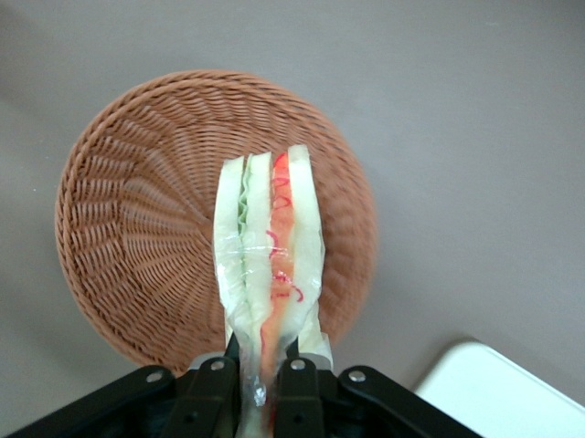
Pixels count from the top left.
Query: I'm checking: the spot at (191,341) further than 220 millimetres from the camera? Yes or no?
Result: Yes.
Query: How far is the spot at (48,332) from me, looking through this camera? A rough figure will do.
Result: 402 millimetres.
Query: How far is the spot at (479,373) from me, looking through this camera? A rough figure will do.
Result: 379 millimetres.
Query: How far does the spot at (472,86) lie from the point of view of this shot? A rough figure will do.
Result: 334 millimetres.
